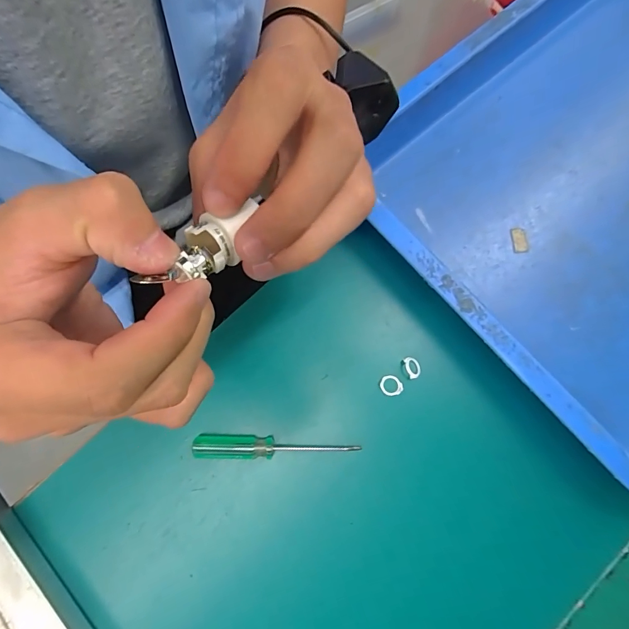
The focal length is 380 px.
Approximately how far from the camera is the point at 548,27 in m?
0.34

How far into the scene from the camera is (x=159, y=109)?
0.804 feet

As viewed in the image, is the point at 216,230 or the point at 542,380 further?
the point at 542,380

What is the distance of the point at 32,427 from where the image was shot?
0.12 m

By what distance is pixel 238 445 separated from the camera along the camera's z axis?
0.26 m

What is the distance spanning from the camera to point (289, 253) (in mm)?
136

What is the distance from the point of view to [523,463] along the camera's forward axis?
296mm

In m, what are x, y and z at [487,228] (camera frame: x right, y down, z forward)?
(0.136, -0.069, 0.315)

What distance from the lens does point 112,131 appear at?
24.0 centimetres

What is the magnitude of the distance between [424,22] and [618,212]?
818mm

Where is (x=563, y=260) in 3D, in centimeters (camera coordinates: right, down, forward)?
(19.2, -4.2, 31.0)

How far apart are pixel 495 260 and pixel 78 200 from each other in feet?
0.95

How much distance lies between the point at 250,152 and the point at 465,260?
237mm

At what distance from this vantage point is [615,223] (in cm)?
31.9

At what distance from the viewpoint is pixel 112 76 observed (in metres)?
0.21

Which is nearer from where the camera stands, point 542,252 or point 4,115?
point 4,115

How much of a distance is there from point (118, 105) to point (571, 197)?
13.49 inches

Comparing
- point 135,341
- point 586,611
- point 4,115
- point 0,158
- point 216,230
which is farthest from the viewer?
point 586,611

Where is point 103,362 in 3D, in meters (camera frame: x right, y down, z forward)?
(-0.058, 0.013, 0.099)

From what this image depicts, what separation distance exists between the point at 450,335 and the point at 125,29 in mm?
279

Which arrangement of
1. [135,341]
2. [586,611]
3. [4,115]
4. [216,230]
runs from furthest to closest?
[586,611] > [4,115] > [216,230] > [135,341]

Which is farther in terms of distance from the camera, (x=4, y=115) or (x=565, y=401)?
(x=565, y=401)

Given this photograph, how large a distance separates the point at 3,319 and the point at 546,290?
1.097 ft
